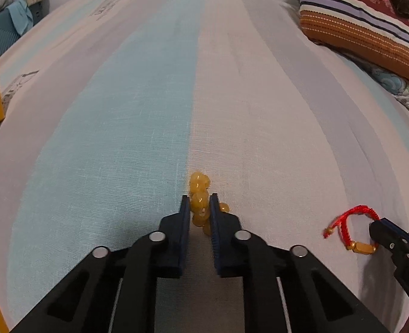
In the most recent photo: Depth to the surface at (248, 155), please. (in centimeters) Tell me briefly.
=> About 15.1 cm.
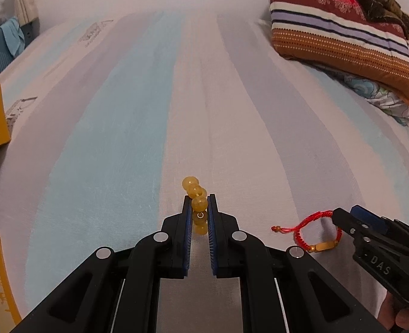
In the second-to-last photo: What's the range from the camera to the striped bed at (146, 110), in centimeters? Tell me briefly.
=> It's about 16.8 cm away.
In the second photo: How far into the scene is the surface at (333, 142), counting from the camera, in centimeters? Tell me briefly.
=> Looks like 27.4 cm.
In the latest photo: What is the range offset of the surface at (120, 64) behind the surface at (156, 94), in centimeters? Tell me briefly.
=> Just about 6.7 cm.
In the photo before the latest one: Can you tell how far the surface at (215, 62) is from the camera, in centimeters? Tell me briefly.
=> I'd estimate 23.6 cm.
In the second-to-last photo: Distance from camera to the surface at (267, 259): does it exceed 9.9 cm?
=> no
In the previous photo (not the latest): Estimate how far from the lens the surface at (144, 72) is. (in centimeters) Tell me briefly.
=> Somewhere near 20.7 cm.
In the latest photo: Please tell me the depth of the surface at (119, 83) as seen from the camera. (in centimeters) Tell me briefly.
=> Maybe 30.6 cm.
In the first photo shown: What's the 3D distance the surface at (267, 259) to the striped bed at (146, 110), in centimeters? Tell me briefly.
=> Somewhere around 16.1 cm.
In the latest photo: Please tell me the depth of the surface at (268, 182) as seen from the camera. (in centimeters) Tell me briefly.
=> The depth is 20.6 cm.
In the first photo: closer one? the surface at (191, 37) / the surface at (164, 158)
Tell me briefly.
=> The surface at (164, 158) sits closer.
